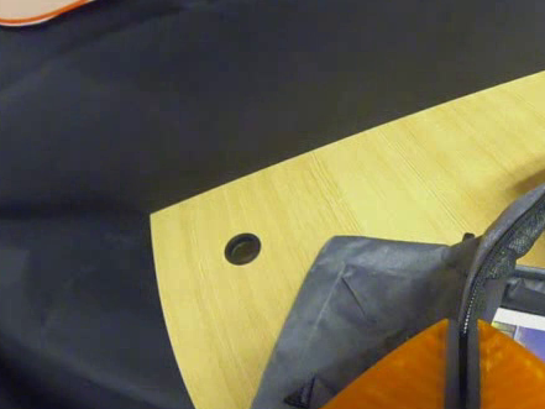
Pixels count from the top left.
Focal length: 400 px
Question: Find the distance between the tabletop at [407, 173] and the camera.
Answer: 57.3 cm

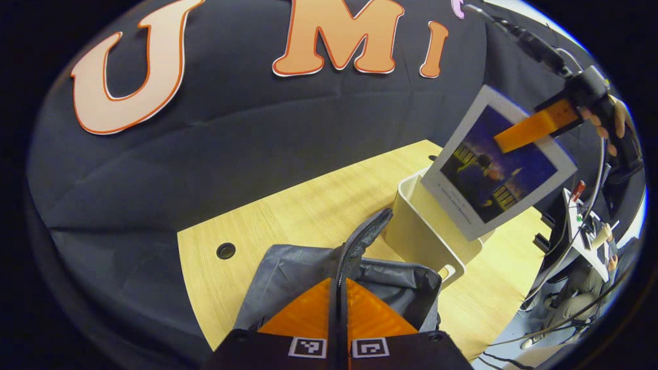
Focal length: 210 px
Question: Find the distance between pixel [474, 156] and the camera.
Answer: 26.7 cm

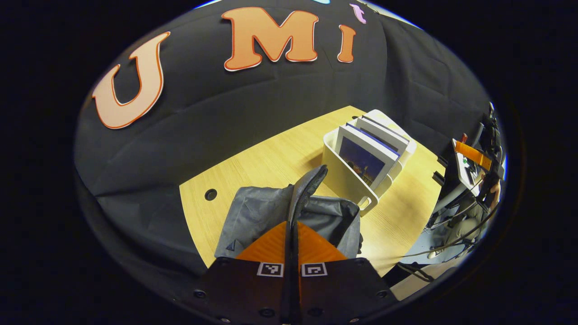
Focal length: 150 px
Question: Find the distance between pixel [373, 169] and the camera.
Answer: 31.1 cm

